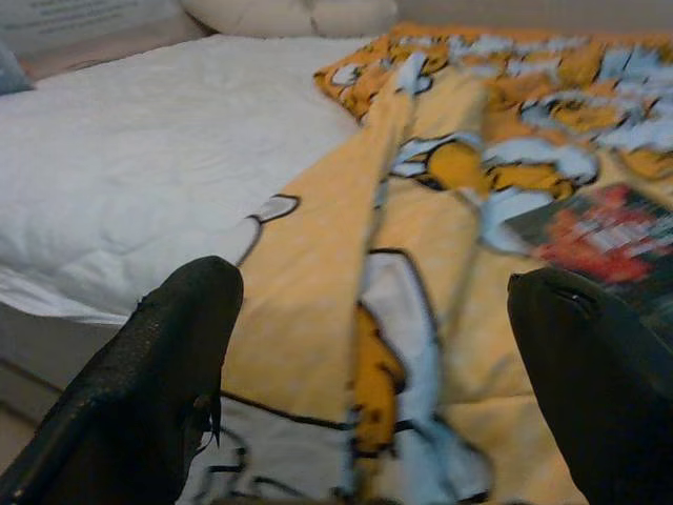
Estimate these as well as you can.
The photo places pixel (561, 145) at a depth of 21.2 in.
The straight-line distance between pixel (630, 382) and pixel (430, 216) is 13.0 in.
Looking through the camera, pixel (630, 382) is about 2.5 in away.
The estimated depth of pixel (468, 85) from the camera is 22.1 in.
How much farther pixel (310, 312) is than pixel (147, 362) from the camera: 11.1 in.
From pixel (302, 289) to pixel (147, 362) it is 11.6 in.
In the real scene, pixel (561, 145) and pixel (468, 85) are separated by 5.5 in, point to point.
